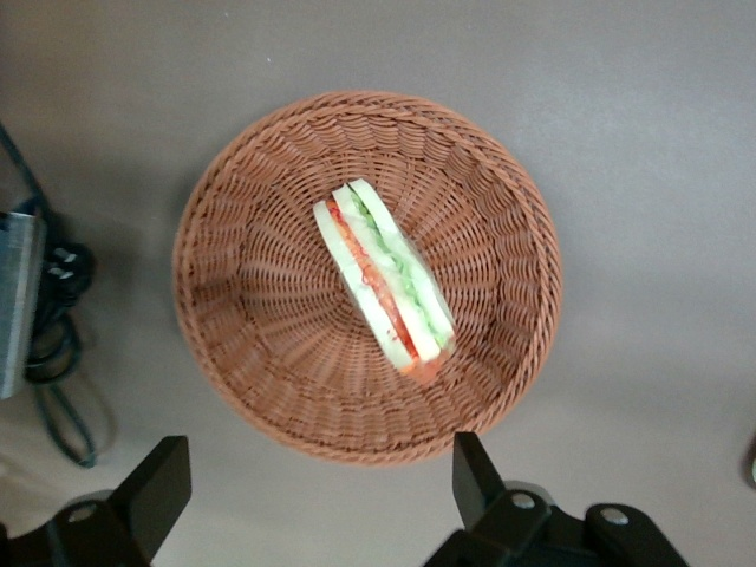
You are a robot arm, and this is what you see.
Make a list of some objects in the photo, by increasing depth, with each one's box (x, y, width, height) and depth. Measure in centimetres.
- wrapped sandwich: [313, 180, 142, 205], 28.4 cm
- brown wicker basket: [174, 92, 387, 372], 39.7 cm

